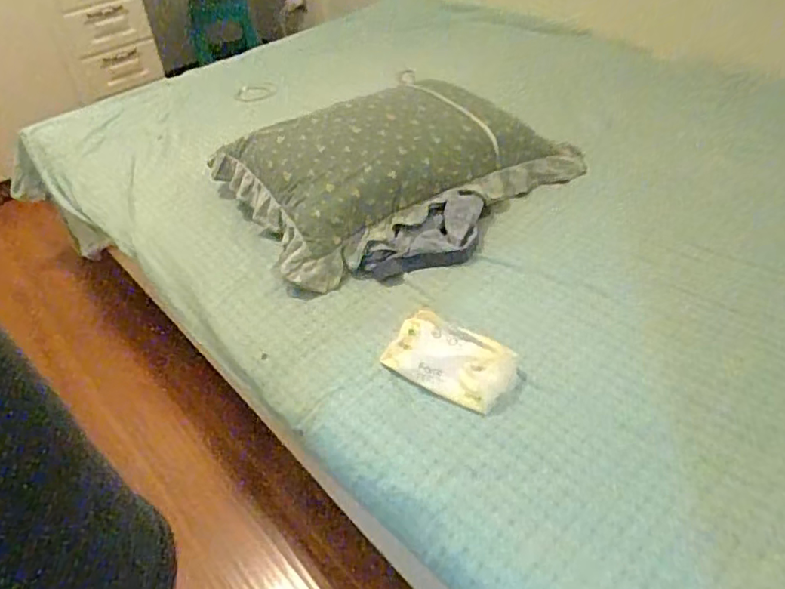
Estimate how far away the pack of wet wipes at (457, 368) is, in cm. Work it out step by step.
Opposite edges: (396, 333), (511, 391)
Real size ~ 18.1 cm
Size in the image = sqrt((511 - 396)**2 + (391 - 333)**2) = 129 px
Focal length ~ 580 px
Depth = focal length * real size / size in the image = 580 * 18.1 / 129 = 81.4 cm
